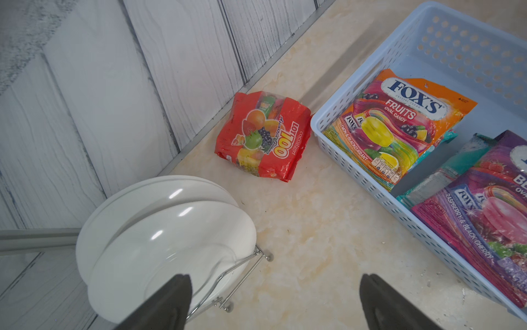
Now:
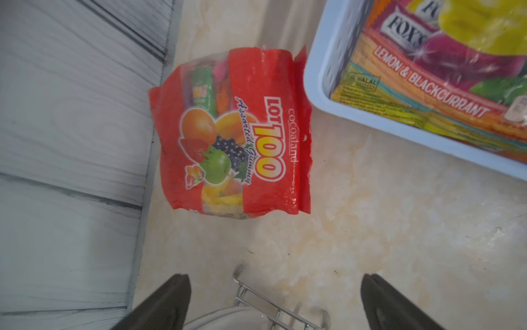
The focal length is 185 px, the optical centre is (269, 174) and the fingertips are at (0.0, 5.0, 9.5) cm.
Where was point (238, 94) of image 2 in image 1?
[282, 114]
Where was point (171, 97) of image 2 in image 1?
[250, 100]
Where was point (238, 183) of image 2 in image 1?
[262, 152]
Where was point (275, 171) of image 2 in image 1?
[282, 154]
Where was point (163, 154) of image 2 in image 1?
[230, 123]
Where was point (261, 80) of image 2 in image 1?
[294, 114]
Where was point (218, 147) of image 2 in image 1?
[260, 133]
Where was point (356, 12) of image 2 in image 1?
[340, 109]
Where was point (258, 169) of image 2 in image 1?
[275, 150]
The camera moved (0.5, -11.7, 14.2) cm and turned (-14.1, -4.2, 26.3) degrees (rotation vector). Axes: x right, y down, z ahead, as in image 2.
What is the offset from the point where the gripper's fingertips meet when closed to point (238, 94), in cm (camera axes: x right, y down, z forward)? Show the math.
Same point in image 1: (282, 114)
Lens distortion: small, but non-square pixels can throw off triangulation
Depth by eye ≈ 15.1 cm
Right of the camera ≈ -2.5 cm
Down from the camera ≈ -6.2 cm
From the fingertips = (right, down, depth) - fingertips = (-2.5, -6.2, 15.1) - (0.0, 5.0, 9.5) = (-2.5, -11.2, 5.6) cm
Between the fingers? no
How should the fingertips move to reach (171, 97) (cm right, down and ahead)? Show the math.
Same point in image 1: (250, 100)
Lens distortion: small, but non-square pixels can throw off triangulation
Depth by eye ≈ 17.0 cm
Right of the camera ≈ -9.1 cm
Down from the camera ≈ -6.7 cm
From the fingertips = (right, down, depth) - fingertips = (-9.1, -6.7, 17.0) - (0.0, 5.0, 9.5) = (-9.1, -11.7, 7.5) cm
Between the fingers? no
